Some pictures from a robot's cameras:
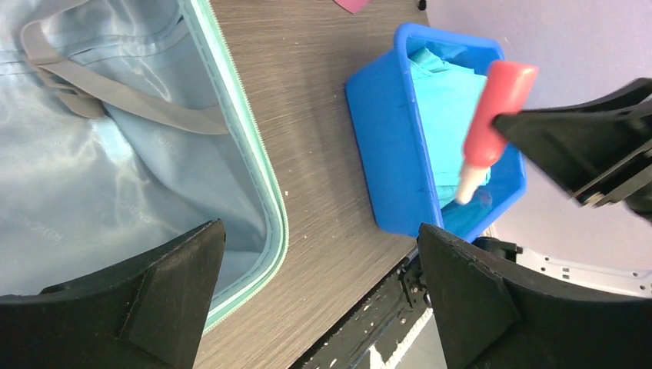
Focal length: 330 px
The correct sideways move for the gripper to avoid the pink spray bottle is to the left.
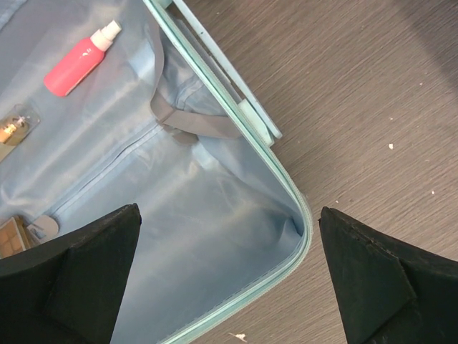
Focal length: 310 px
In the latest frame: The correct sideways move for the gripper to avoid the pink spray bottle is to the right.
